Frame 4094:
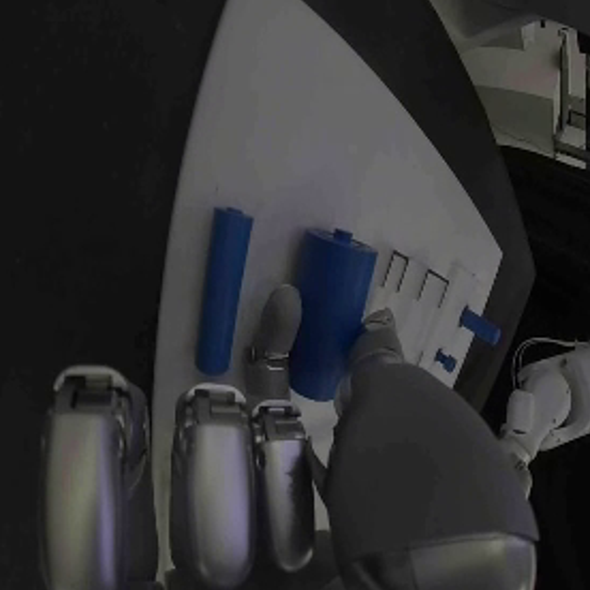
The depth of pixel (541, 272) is 90.8 cm.
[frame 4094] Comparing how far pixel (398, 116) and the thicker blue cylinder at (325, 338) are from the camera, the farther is pixel (398, 116).
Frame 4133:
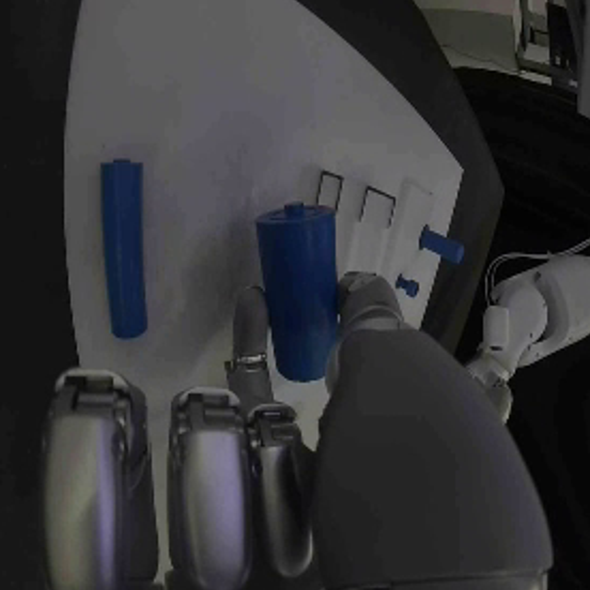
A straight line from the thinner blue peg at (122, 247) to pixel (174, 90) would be 5.2 cm long.
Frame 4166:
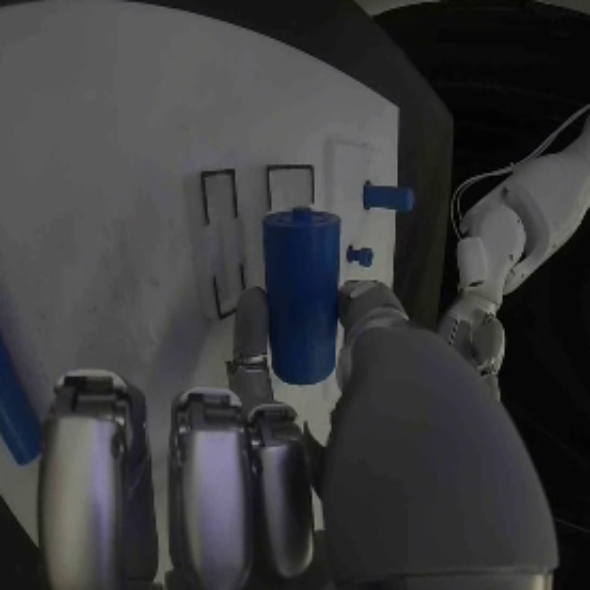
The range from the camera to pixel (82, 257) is 9.4 cm.
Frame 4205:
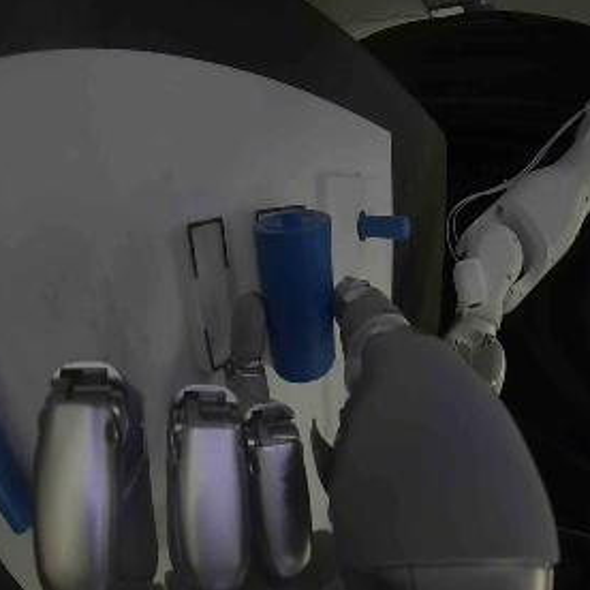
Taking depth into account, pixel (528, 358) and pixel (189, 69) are 94.1 cm apart.
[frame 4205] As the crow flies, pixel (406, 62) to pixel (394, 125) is 100.9 cm.
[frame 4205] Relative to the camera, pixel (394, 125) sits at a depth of 32.1 cm.
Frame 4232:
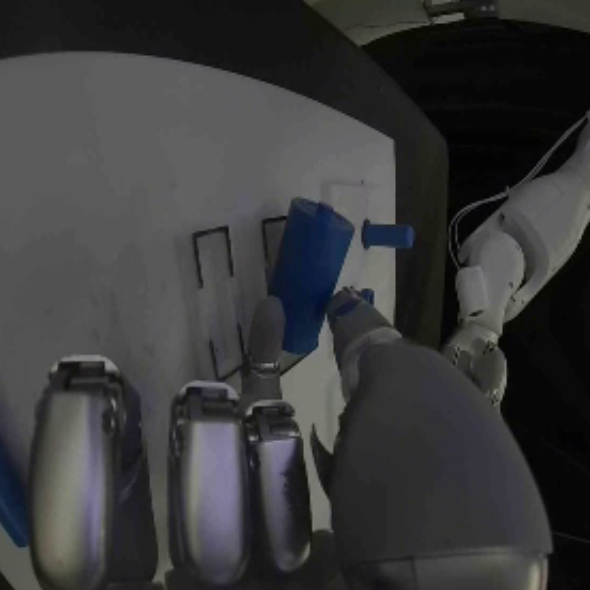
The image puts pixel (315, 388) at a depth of 21.5 cm.
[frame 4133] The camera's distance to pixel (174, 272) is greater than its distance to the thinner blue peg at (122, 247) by 3.0 cm.
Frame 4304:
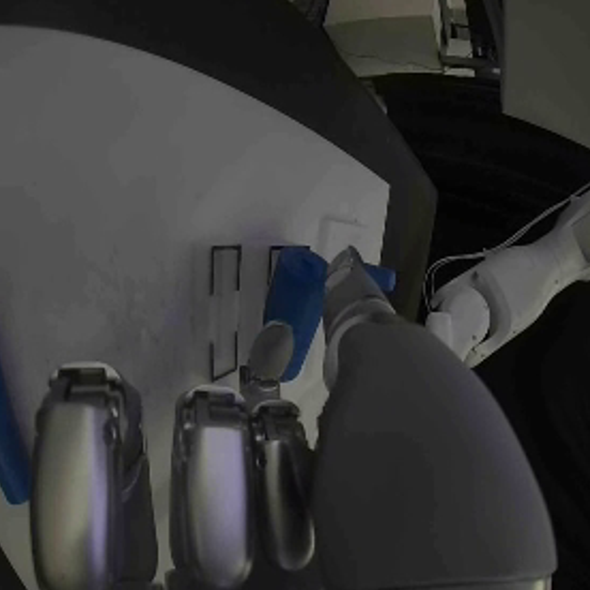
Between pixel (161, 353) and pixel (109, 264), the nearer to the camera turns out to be pixel (109, 264).
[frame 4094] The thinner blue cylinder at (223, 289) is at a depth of 10.1 cm.
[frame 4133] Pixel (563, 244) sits 78.8 cm from the camera.
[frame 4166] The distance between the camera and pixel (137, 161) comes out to 10.9 cm.
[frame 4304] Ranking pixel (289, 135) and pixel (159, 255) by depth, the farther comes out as pixel (289, 135).
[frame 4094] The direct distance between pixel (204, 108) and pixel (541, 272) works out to 130.0 cm.
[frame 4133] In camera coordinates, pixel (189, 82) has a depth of 10.3 cm.
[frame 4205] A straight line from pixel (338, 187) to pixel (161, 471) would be 19.8 cm long.
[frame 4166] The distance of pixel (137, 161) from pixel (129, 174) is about 0.6 cm.
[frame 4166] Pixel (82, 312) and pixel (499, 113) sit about 127.7 cm from each other.
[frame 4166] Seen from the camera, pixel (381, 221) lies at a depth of 29.4 cm.
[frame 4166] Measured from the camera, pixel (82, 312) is 9.5 cm away.
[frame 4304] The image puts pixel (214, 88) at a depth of 13.2 cm.
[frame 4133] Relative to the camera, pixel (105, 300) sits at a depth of 9.9 cm.
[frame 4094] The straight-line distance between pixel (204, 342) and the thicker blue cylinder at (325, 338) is 5.2 cm.
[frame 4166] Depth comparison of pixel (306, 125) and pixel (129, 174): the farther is pixel (306, 125).
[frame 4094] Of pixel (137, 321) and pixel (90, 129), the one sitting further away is pixel (137, 321).
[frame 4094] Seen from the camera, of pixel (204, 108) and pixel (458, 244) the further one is pixel (458, 244).
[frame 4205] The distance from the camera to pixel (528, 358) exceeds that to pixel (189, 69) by 54.5 cm.
